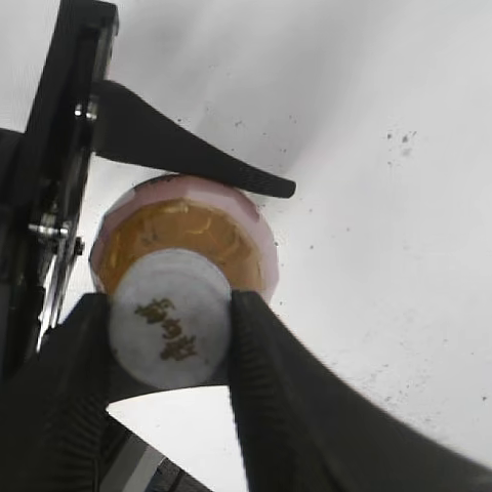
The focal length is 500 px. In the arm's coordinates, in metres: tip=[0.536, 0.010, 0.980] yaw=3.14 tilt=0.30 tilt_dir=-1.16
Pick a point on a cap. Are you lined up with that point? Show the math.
Cap: pixel (170, 331)
Spot straight below the gripper: (172, 333)
Offset right in the picture ≈ 0.001 m
Offset up in the picture ≈ 0.006 m
Picture right, in the arm's axes = (cos(yaw), sin(yaw)) = (cos(3.14), sin(3.14)) = (-1.000, 0.002)
Picture up, in the arm's axes = (-sin(yaw), cos(yaw)) = (-0.002, -1.000)
Move = offset right × picture right + offset up × picture up = 0.001 × (-1.000, 0.002) + 0.006 × (-0.002, -1.000) = (-0.001, -0.006) m
Target = tip + move = (0.536, 0.010) + (-0.001, -0.006) = (0.535, 0.004) m
Length of the move = √((-0.001)² + (-0.006)²) = 0.006 m
Lined up (within 0.02 m)? 0.006 < 0.02, so yes
